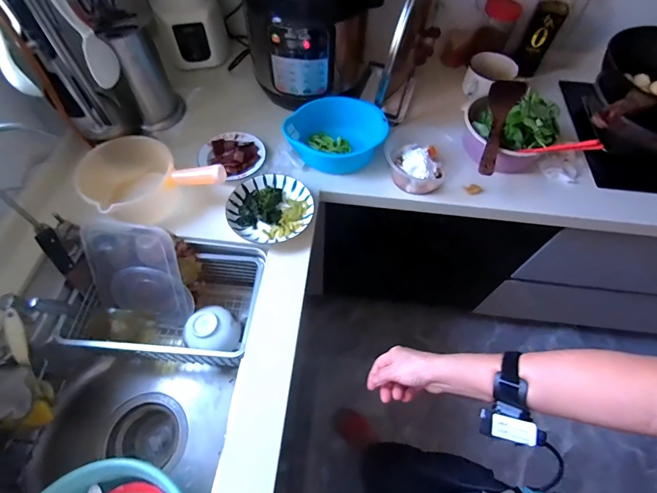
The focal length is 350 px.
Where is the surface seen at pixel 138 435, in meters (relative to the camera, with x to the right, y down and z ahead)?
(-0.442, 0.438, 0.813)

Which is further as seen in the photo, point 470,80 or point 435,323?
point 435,323

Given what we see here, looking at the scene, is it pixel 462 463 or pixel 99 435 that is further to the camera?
pixel 99 435

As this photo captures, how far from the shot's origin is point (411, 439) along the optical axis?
131.2 cm

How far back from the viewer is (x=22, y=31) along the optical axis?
1.887 feet

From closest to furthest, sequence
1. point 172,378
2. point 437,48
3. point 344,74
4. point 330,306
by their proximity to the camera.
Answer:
1. point 172,378
2. point 344,74
3. point 437,48
4. point 330,306

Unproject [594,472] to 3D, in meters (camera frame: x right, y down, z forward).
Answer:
(0.946, 0.804, 1.244)

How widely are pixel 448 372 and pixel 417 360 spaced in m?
0.047

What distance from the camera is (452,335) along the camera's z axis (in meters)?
1.500

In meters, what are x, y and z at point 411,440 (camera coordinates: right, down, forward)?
(0.311, 0.726, 1.311)

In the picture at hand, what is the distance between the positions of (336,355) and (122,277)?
998 millimetres

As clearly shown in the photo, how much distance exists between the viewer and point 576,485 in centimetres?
125.4

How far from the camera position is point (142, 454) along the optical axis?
80.3cm

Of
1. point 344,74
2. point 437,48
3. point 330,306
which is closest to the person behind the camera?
point 344,74

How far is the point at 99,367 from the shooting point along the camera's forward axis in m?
0.879

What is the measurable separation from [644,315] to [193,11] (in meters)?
2.008

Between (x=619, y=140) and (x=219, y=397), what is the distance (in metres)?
1.177

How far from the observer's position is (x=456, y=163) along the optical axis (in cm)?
84.5

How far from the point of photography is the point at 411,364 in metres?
0.501

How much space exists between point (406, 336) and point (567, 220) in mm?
855

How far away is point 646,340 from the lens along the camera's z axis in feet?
5.052

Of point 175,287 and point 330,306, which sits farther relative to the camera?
point 330,306

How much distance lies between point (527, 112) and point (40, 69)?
964mm
